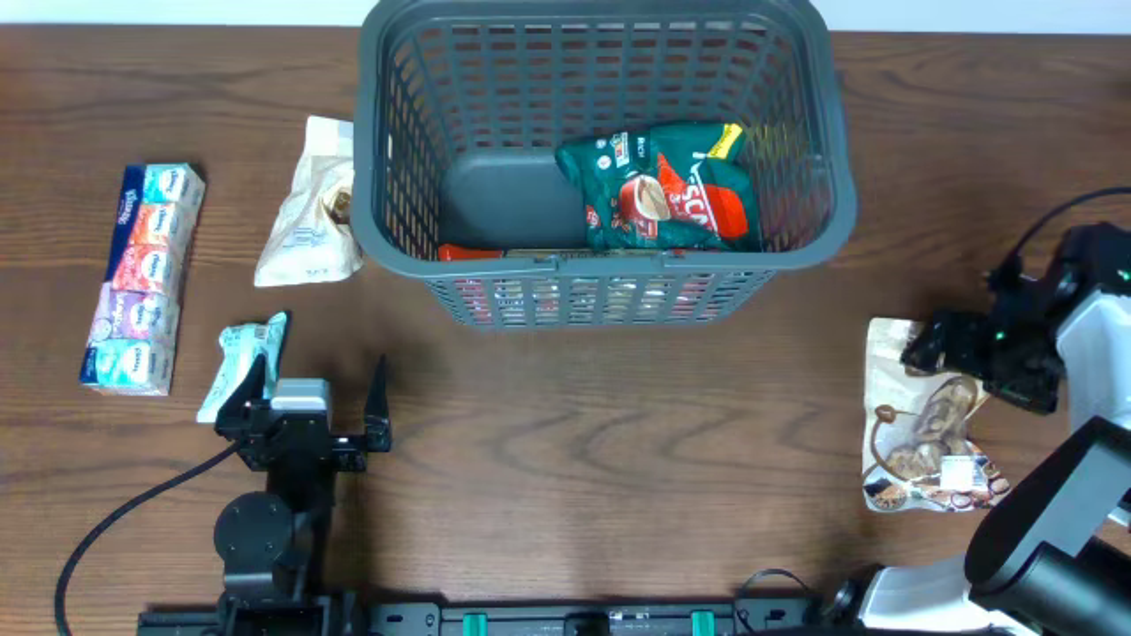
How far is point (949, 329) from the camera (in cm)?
80.0
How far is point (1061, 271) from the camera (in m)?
0.63
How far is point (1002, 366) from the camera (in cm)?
73.9
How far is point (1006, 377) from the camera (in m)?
0.75
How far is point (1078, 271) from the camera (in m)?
0.62
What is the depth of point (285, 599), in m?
0.61
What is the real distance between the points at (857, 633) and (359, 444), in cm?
45.2
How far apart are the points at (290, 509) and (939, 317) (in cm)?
62.7
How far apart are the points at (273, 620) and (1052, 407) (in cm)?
73.2
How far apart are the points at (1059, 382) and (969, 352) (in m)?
0.10
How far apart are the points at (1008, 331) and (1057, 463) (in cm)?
29.2
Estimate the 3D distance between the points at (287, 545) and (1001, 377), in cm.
64.1
